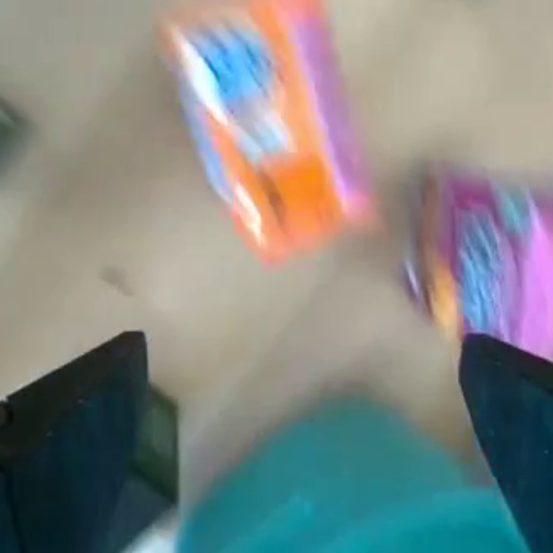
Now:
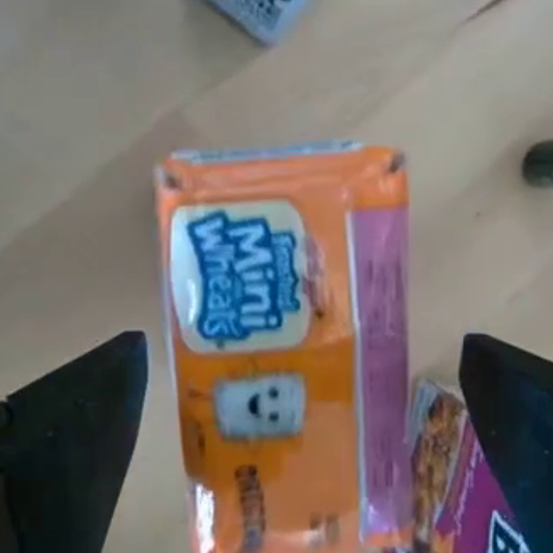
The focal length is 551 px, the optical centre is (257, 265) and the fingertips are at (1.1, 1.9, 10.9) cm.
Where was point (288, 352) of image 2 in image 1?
[274, 109]
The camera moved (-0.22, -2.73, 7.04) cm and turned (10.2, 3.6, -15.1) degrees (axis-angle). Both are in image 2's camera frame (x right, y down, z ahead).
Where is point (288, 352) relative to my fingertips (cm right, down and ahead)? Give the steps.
In image 1: (274, 109)
Lens distortion: small
Corrected for the turn = (274, 109) rotated by (-10.2, -3.6, 15.1) degrees = (266, 215)
Shift in y = 215 − 352 = -137 px
Pixels from centre = 215 − 265 = -50 px
Depth = (focal length × move down − pixels from centre × move ahead) ÷ shift = (551 × (-2.73) − (-50) × 7.04) ÷ (-137) = (-1504.23 − (-352)) ÷ (-137) = -1152.23 ÷ (-137) = 8.4 cm
Right of the camera = (x − centre x) × depth ÷ focal length = (288 − 257) × 8.4 ÷ 551 = 0.5 cm
Down from the camera = (y − centre y) × depth ÷ focal length = (352 − 265) × 8.4 ÷ 551 = 1.3 cm
From the fingertips = (right, down, depth) − fingertips = (0.5, 1.3, 8.4) − (1.1, 1.9, 10.9) = (-0.6, -0.6, -2.5) cm
Between the fingers? maybe
